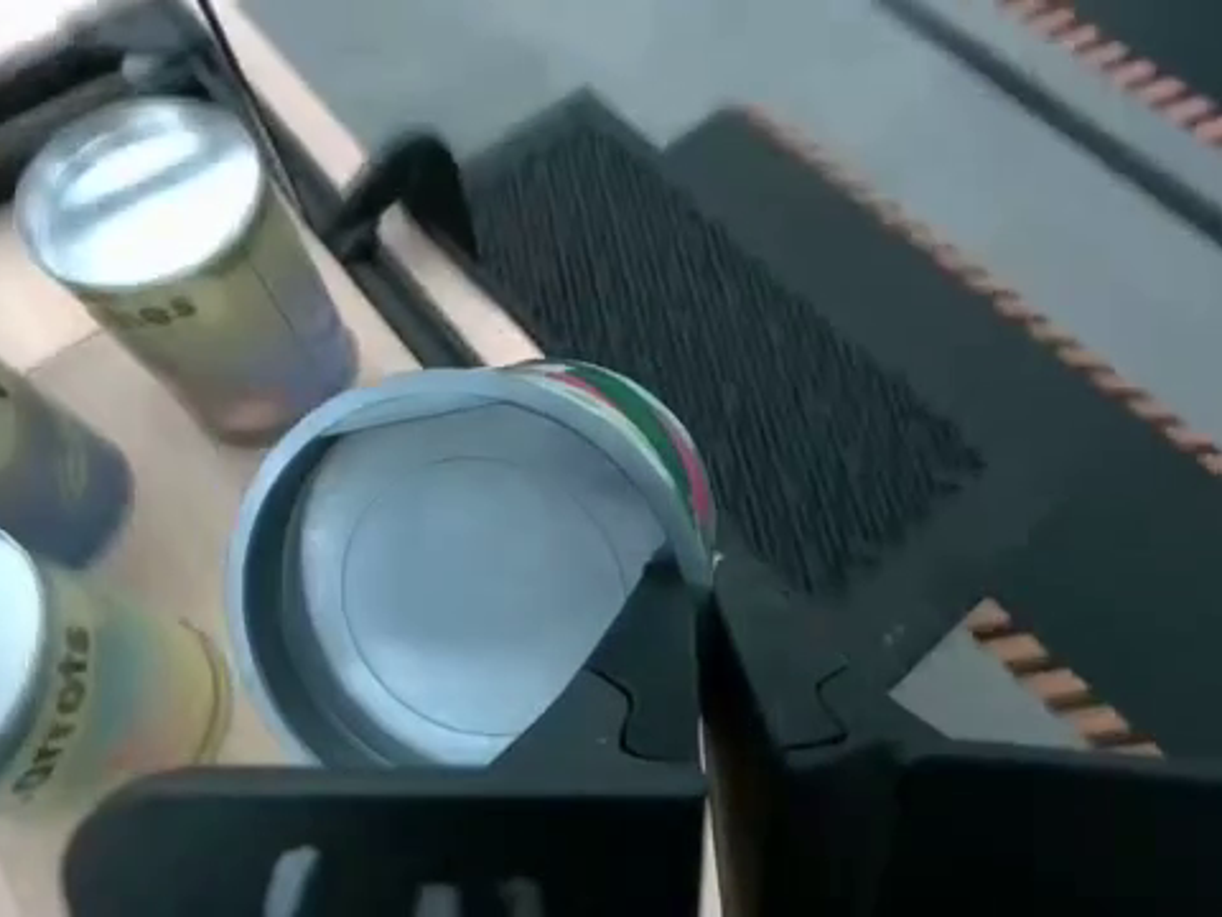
[request] wondering how long the can at (154,217) is
(Unit: centimetres)
[reply] 11.2
[request] How wide is the can at (154,217), for grasping purposes (centimetres)?
[reply] 6.1
[request] Depth estimate for the can at (154,217), please. (Unit: centimetres)
[reply] 22.8
